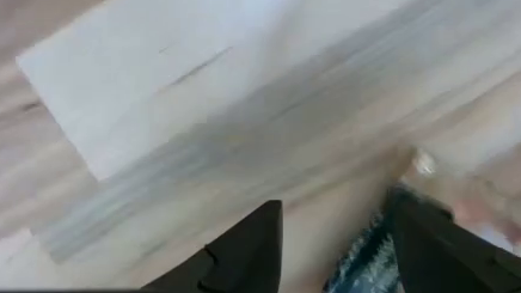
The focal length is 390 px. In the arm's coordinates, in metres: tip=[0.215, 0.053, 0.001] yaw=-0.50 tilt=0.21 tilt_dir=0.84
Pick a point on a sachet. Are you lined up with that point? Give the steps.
Sachet: at (365, 276)
Where the gripper would land: (335, 206)
Error right in the picture ~ 0.010 m
Error up in the picture ~ -0.024 m
Picture right, in the arm's axes = (cos(yaw), sin(yaw)) = (cos(-0.50), sin(-0.50)) = (0.878, -0.479)
Picture up, in the arm's axes = (-sin(yaw), cos(yaw)) = (0.479, 0.878)
Move = error right * picture right + error up * picture up = 0.010 * (0.878, -0.479) + (-0.024) * (0.479, 0.878) = (-0.003, -0.026) m
Target = tip + move = (0.215, 0.053) + (-0.003, -0.026) = (0.212, 0.027) m
Distance to move = sqrt((-0.003)**2 + (-0.026)**2) = 0.026 m
Lined up (within 0.02 m)? 0.026 >= 0.02, so no
